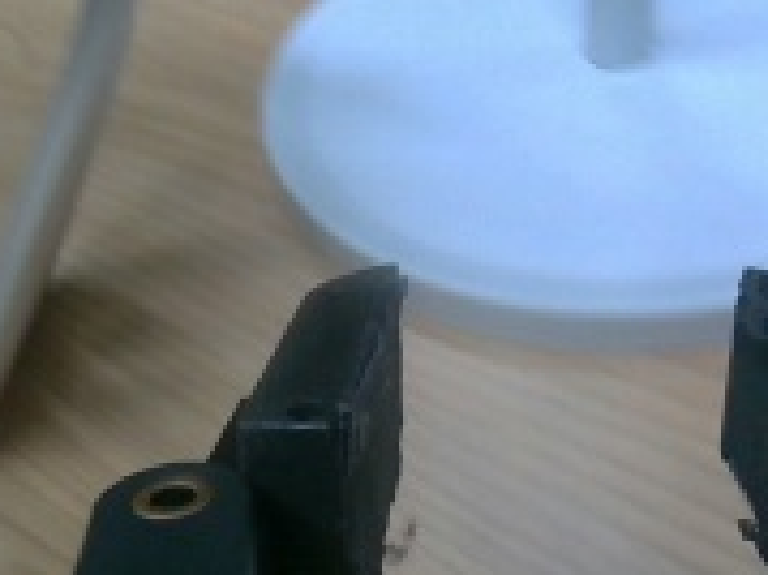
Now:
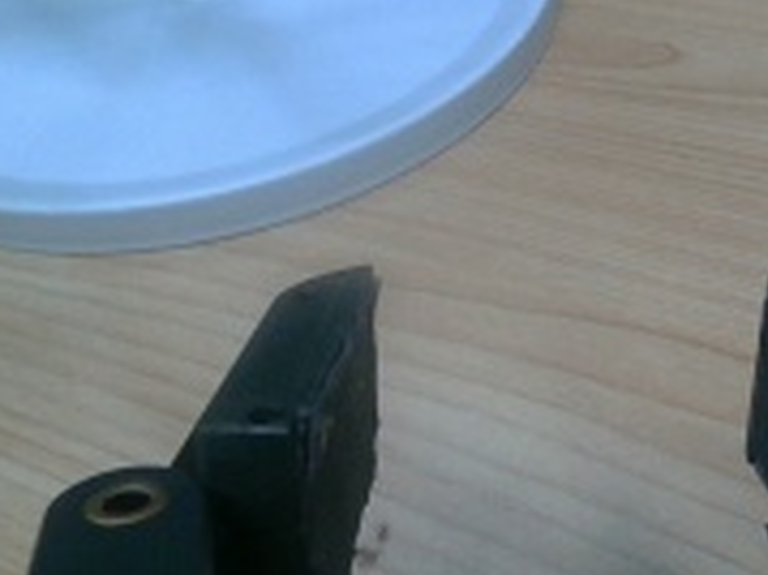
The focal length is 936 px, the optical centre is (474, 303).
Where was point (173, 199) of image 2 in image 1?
[650, 312]
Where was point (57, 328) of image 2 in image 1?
[528, 430]
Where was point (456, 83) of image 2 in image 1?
out of view
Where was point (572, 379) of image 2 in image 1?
out of view
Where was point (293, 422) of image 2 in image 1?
on the gripper
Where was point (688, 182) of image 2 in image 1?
out of view
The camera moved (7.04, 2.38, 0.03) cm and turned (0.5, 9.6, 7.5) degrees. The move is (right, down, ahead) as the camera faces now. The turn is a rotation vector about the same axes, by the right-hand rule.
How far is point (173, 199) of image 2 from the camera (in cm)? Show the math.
Match in image 1: (650, 312)
Lens distortion: small
Corrected for the turn = (650, 312) rotated by (-0.5, -9.6, -7.5) degrees = (492, 307)
Parallax in x = 492 − 173 = 319 px
Pixels from centre = 492 − 474 = 18 px
Depth = (focal length × move right − pixels from centre × move ahead) / parallax = (936 × 7.04 − 18 × 0.03) / 319 = (6589.44 − 0.54) / 319 = 6588.9 / 319 = 20.7 cm
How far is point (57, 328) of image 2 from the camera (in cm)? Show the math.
Match in image 1: (528, 430)
Lens distortion: small
Corrected for the turn = (528, 430) rotated by (-0.5, -9.6, -7.5) degrees = (388, 441)
Parallax in x = 388 − 57 = 331 px
Pixels from centre = 388 − 474 = -86 px
Depth = (focal length × move right − pixels from centre × move ahead) / parallax = (936 × 7.04 − (-86) × 0.03) / 331 = (6589.44 − (-2.58)) / 331 = 6592.02 / 331 = 19.9 cm
